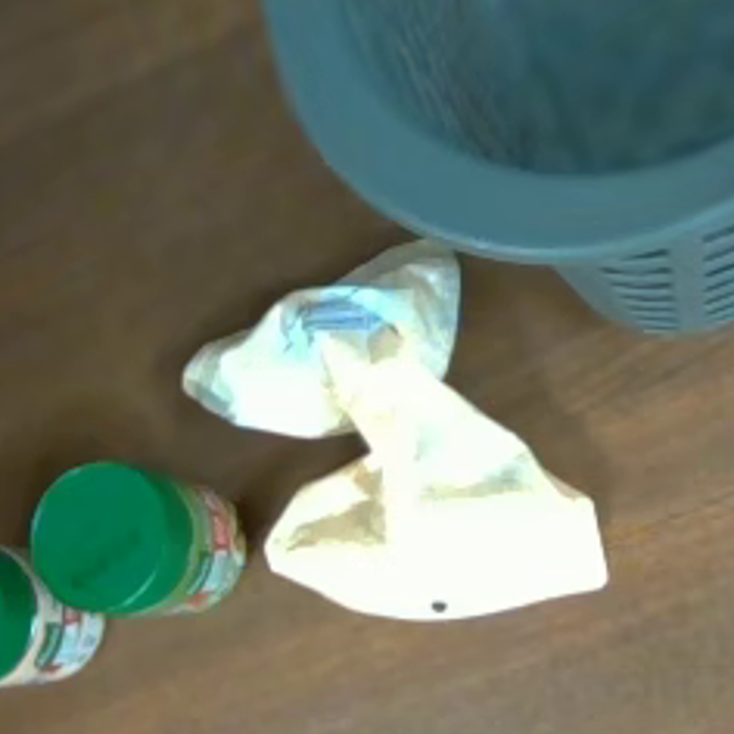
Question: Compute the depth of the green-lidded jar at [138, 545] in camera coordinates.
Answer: It's 43.0 centimetres away.

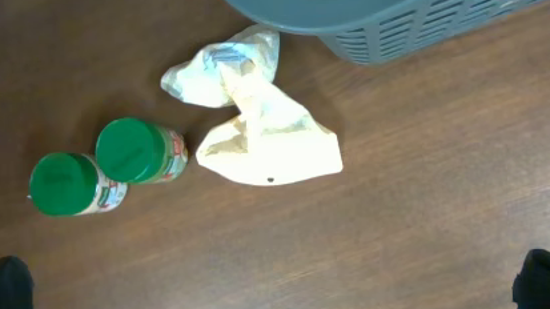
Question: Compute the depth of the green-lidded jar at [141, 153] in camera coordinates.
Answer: It's 43.1 centimetres away.

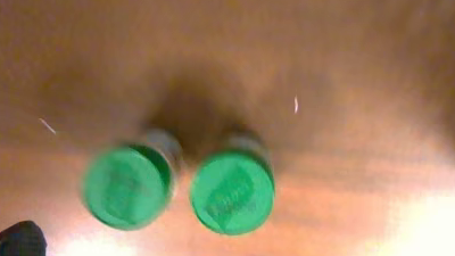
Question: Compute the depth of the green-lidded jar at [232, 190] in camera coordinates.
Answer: It's 29.4 centimetres away.

